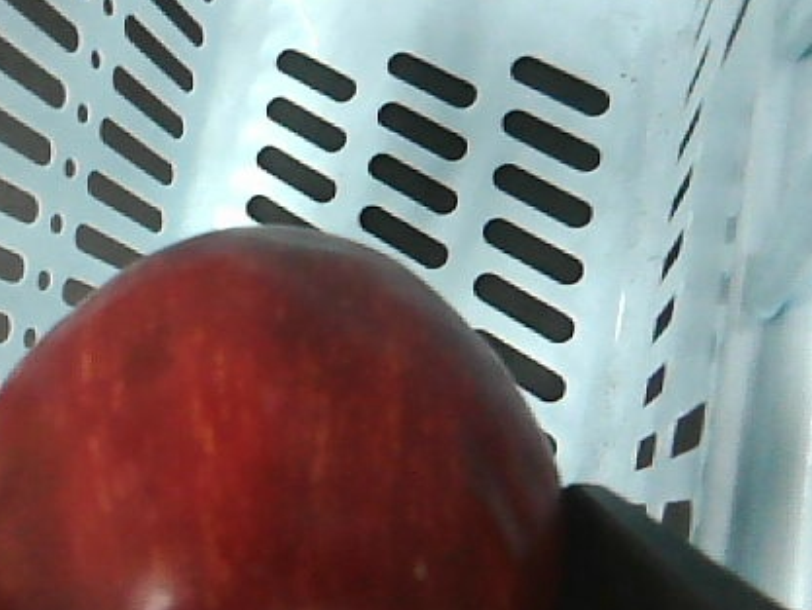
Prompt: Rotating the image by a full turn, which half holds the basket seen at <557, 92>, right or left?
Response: right

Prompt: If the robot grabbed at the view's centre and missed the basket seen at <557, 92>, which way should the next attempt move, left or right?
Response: right

